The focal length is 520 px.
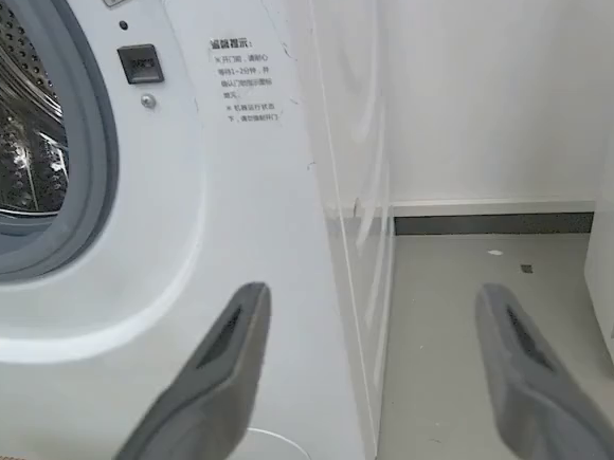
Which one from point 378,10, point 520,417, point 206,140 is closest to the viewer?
point 520,417

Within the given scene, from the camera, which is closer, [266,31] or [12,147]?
[266,31]

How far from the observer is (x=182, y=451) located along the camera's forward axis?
2.87 inches

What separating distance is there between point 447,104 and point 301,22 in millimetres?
564

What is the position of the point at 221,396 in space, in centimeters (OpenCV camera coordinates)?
(-1.4, 2.7, 8.3)

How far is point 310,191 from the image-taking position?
332mm

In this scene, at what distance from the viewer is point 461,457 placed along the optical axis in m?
0.578

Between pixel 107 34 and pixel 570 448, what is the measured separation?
1.085 feet

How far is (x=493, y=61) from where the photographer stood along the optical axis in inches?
29.79

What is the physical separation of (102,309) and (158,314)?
0.067 m

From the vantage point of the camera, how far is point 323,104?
0.347 m

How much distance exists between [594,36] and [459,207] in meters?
0.332

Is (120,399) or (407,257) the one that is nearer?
(120,399)

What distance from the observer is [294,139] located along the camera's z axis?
1.027 feet

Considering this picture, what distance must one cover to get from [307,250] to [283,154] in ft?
0.235

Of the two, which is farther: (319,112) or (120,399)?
(120,399)

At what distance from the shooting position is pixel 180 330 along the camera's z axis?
43.0 cm

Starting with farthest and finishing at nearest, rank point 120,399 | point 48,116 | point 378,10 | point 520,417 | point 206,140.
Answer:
point 378,10, point 48,116, point 120,399, point 206,140, point 520,417

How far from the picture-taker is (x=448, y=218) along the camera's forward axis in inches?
36.34

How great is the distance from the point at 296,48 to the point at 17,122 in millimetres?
457

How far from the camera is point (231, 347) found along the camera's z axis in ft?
0.304

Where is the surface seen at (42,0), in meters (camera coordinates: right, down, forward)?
(-0.149, -0.130, 0.318)

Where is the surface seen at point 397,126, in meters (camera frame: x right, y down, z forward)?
(0.149, -0.169, 0.851)
